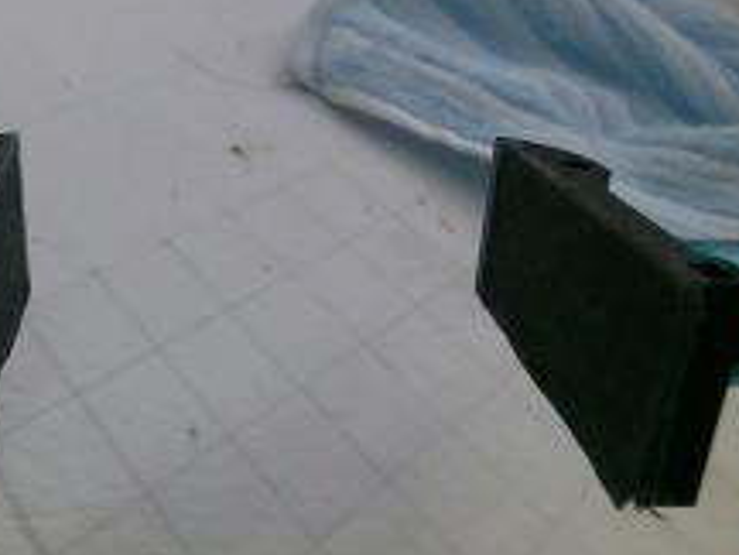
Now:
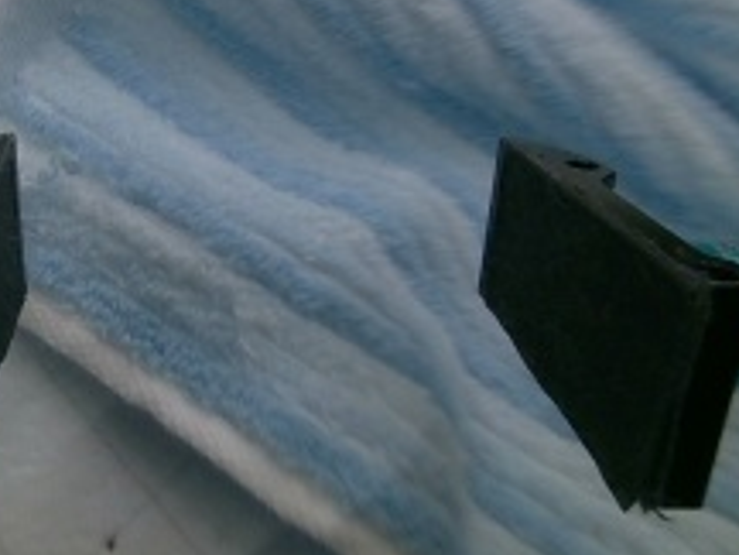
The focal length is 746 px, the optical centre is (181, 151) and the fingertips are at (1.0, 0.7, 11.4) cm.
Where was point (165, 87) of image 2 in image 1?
[421, 26]
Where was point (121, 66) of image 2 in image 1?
[397, 16]
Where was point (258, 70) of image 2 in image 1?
[470, 24]
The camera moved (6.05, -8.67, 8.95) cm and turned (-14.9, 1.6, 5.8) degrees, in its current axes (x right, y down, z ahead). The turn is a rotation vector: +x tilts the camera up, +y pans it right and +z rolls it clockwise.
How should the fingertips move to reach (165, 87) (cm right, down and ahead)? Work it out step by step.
In image 1: (421, 26)
Lens distortion: small
Corrected for the turn = (421, 26) rotated by (14.9, -1.6, -5.8) degrees = (393, -211)
Parallax in y = -211 - 87 = -298 px
Pixels from centre = -211 - 151 = -362 px
Depth = (focal length × move down - pixels from centre × move ahead) / parallax = (746 × (-8.67) - (-362) × 8.95) / (-298) = (-6467.82 - (-3239.9)) / (-298) = -3227.92 / (-298) = 10.8 cm
Right of the camera = (x - centre x) × depth / focal length = (165 - 181) × 10.8 / 746 = -0.2 cm
Down from the camera = (y - centre y) × depth / focal length = (87 - 151) × 10.8 / 746 = -0.9 cm
From the fingertips = (right, down, depth) - fingertips = (-0.2, -0.9, 10.8) - (1.0, 0.7, 11.4) = (-1.2, -1.6, -0.6) cm
Between the fingers? maybe
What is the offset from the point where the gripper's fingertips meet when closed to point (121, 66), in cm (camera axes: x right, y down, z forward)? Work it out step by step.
In image 1: (397, 16)
Lens distortion: small
Corrected for the turn = (397, 16) rotated by (14.9, -1.6, -5.8) degrees = (367, -220)
Parallax in y = -220 - 66 = -286 px
Pixels from centre = -220 - 151 = -371 px
Depth = (focal length × move down - pixels from centre × move ahead) / parallax = (746 × (-8.67) - (-371) × 8.95) / (-286) = (-6467.82 - (-3320.45)) / (-286) = -3147.37 / (-286) = 11.0 cm
Right of the camera = (x - centre x) × depth / focal length = (121 - 181) × 11.0 / 746 = -0.9 cm
Down from the camera = (y - centre y) × depth / focal length = (66 - 151) × 11.0 / 746 = -1.3 cm
From the fingertips = (right, down, depth) - fingertips = (-0.9, -1.3, 11.0) - (1.0, 0.7, 11.4) = (-1.9, -2.0, -0.4) cm
Between the fingers? no
